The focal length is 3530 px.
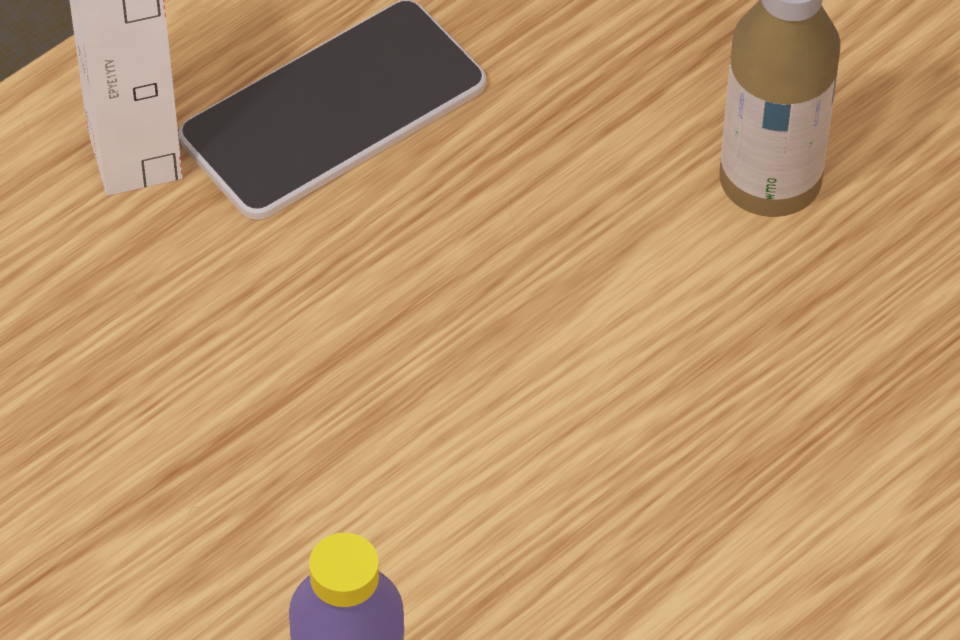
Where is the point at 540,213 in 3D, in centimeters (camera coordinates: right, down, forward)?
(3.1, -5.5, 182.1)

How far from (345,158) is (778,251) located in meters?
0.229

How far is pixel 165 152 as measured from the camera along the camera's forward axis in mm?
1811

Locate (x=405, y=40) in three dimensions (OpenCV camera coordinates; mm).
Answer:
(-40, -149, 1878)

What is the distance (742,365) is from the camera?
1.767 metres

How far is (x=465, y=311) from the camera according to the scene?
1.785 metres

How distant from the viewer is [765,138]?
5.808ft

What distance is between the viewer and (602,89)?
1.870 meters

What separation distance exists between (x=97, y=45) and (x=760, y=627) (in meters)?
0.429

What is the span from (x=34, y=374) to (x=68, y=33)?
1209 millimetres

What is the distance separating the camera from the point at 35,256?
1.804 metres

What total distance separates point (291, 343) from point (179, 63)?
19.3 centimetres

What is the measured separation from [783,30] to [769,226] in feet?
0.442

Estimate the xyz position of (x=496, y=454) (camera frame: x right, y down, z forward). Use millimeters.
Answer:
(8, 66, 1735)

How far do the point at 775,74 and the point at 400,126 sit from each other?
218mm

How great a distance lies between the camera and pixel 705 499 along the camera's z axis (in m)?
1.720

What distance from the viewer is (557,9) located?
1902 millimetres

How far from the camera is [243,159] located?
1.831m
